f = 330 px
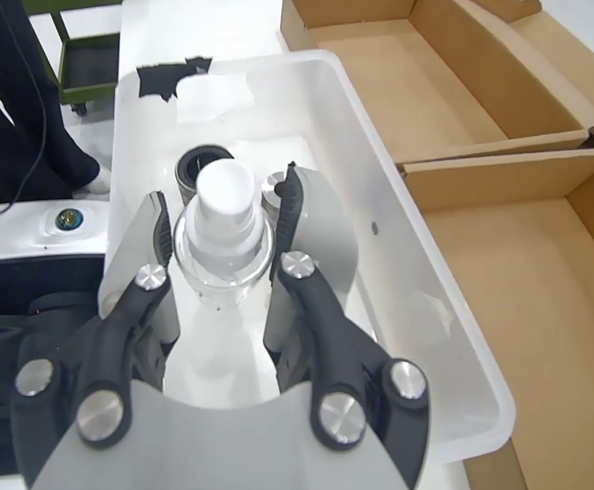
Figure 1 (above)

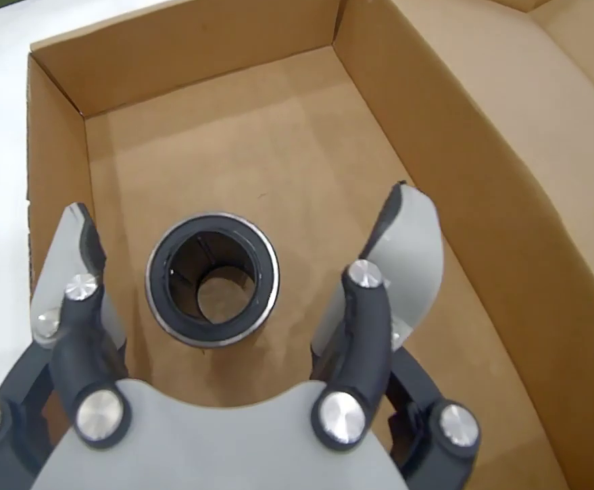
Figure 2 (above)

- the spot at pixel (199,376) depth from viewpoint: 0.172 m
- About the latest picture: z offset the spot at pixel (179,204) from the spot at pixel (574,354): 0.045 m
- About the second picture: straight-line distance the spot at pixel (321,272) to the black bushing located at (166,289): 0.096 m
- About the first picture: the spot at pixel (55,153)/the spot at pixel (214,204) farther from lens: the spot at pixel (55,153)
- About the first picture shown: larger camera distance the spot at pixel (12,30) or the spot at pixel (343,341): the spot at pixel (12,30)
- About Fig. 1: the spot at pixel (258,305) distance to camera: 0.276 m
